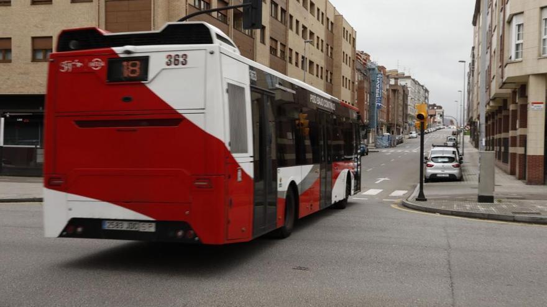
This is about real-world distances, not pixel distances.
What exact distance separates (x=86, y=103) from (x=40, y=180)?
19438mm

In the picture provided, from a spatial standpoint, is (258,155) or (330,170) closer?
(258,155)

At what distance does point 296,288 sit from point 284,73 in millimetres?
40426

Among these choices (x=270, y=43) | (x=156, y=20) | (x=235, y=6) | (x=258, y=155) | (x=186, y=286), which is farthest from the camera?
(x=270, y=43)

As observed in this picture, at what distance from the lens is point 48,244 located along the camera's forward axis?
856 centimetres

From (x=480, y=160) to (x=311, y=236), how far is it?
8441 mm

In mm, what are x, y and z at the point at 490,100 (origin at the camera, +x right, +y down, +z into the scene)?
(14919, -3671, 37625)

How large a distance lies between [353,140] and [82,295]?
34.3ft

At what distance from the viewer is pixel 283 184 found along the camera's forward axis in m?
8.91

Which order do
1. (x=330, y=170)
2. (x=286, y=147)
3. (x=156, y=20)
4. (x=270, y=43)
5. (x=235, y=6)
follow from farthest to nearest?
1. (x=270, y=43)
2. (x=156, y=20)
3. (x=235, y=6)
4. (x=330, y=170)
5. (x=286, y=147)

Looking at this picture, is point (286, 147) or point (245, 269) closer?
point (245, 269)

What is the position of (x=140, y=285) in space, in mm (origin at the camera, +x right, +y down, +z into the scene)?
(-1492, 1482, 6133)

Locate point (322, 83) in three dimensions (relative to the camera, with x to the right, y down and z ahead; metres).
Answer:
(5.50, -7.81, 60.94)

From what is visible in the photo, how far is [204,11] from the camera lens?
15906 millimetres

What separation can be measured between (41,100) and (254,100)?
2478cm

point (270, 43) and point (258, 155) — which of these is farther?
point (270, 43)

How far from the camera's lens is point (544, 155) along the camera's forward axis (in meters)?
24.7

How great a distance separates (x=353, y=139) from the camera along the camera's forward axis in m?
15.0

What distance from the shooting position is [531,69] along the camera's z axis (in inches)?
938

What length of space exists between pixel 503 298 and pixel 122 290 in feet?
13.4

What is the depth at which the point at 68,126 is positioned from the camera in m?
7.03

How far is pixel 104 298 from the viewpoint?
5570 millimetres

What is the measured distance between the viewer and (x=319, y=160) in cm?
1141
